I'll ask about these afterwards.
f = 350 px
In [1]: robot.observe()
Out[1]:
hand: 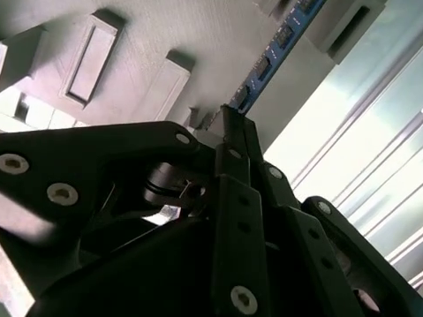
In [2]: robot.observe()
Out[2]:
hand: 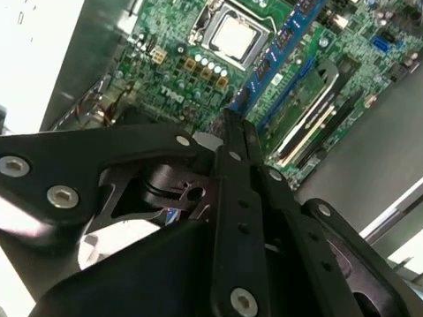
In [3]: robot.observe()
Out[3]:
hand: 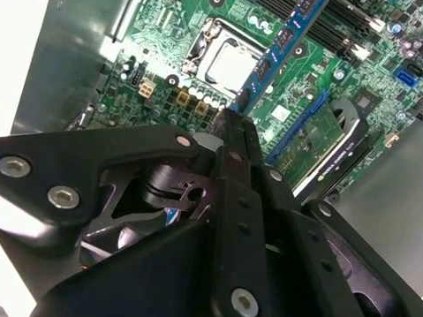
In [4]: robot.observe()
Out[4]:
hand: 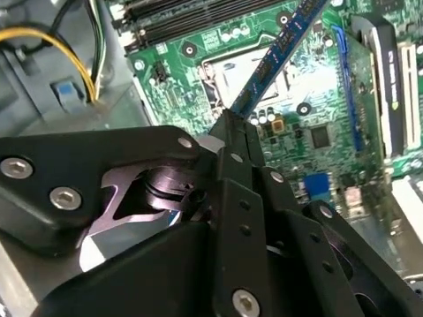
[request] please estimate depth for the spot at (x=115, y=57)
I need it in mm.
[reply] 293
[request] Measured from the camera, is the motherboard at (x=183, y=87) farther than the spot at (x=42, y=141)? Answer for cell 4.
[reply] yes
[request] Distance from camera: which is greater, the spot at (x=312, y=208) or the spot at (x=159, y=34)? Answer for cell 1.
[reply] spot at (x=159, y=34)
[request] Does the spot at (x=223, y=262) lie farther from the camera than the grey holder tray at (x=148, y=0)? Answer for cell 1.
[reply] no
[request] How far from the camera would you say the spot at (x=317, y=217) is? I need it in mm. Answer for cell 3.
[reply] 121
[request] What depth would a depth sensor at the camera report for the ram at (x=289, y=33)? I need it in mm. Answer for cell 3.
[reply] 173
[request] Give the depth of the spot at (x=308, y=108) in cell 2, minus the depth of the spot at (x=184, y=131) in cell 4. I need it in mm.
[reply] 169
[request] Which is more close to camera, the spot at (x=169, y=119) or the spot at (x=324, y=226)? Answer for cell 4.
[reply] spot at (x=324, y=226)
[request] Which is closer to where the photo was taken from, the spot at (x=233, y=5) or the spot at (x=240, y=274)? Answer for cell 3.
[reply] spot at (x=240, y=274)
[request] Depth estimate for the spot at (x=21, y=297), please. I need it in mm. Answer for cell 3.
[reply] 70
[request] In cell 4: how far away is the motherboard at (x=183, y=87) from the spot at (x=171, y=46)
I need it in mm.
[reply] 35
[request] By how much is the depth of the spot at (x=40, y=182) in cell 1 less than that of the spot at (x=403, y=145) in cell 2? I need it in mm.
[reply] 210
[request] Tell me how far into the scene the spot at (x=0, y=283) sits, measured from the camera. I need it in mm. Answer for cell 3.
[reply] 75
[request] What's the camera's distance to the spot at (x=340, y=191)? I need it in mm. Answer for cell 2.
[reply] 338
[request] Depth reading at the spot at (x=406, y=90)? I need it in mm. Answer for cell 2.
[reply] 320
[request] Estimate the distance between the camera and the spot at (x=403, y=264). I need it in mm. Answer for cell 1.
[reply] 305
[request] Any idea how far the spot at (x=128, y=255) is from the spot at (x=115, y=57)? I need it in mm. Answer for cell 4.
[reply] 252
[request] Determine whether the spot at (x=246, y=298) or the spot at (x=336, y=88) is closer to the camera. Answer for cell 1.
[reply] spot at (x=246, y=298)
